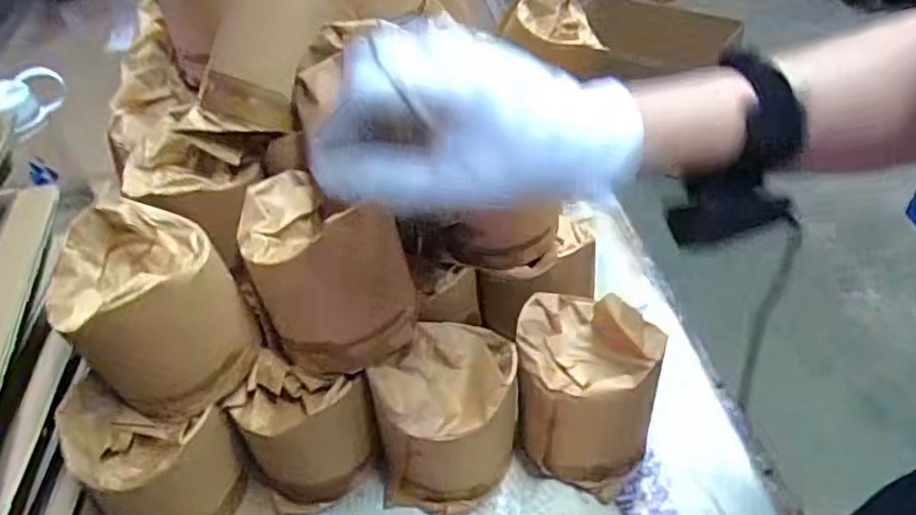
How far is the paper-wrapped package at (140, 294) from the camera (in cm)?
44.1
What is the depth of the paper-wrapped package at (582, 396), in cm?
49.2
